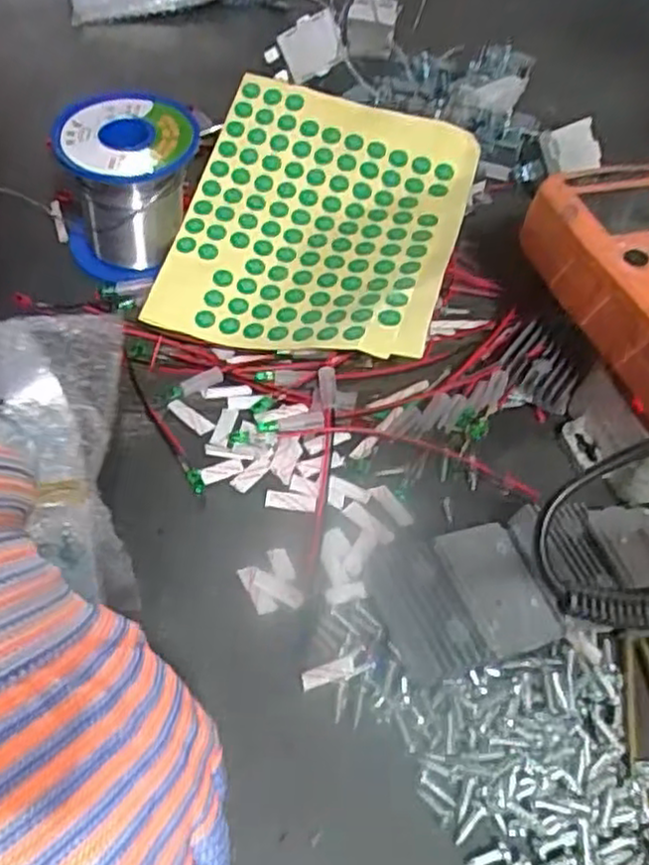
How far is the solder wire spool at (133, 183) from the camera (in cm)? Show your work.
Edge pixels: (128, 91), (128, 274)
Actual size: about 8.7 cm
Size in the image = 274 - 91 = 183 px
Focal length: about 730 px
Distance = focal length * actual size / size in the image = 730 * 8.7 / 183 = 34.7 cm
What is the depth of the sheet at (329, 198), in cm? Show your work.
Edge pixels: (194, 194), (447, 269)
Actual size: about 12.9 cm
Size in the image = sqrt((447 - 194)^2 + (269 - 194)^2) = 264 px
Distance = focal length * actual size / size in the image = 730 * 12.9 / 264 = 35.7 cm
